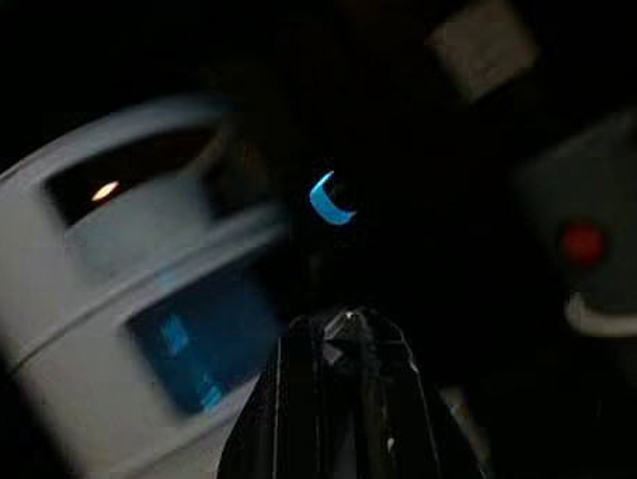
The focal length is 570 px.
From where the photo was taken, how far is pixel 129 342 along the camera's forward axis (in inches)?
15.28

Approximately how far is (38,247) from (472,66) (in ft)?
1.71

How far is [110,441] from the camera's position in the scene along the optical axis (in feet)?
1.28

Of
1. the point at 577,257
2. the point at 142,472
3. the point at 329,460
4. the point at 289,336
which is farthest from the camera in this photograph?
the point at 577,257

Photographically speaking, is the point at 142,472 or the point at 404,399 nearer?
the point at 404,399

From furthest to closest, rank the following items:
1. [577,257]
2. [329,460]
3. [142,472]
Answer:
1. [577,257]
2. [142,472]
3. [329,460]

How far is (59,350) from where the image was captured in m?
0.39

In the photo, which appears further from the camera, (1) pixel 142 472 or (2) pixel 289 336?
(1) pixel 142 472

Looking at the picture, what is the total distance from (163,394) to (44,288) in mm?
111

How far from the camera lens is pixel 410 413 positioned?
0.247 ft

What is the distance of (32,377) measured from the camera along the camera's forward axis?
0.40 metres

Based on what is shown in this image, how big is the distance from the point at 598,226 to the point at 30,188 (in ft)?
1.50

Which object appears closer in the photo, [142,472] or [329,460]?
[329,460]

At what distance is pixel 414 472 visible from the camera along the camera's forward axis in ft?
0.22

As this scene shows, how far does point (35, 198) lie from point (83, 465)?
0.634ft

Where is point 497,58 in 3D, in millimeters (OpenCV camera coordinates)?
(203, -207, 680)

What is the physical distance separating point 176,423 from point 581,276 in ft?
1.23

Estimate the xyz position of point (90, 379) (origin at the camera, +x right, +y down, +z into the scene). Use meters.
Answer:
(-0.159, 0.097, 0.389)

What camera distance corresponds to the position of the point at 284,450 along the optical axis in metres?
0.07

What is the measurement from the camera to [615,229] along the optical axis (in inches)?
19.84

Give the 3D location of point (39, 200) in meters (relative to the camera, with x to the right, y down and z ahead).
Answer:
(-0.195, -0.028, 0.394)

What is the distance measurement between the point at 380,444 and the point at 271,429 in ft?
0.05

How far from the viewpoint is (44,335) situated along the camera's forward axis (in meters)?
0.39
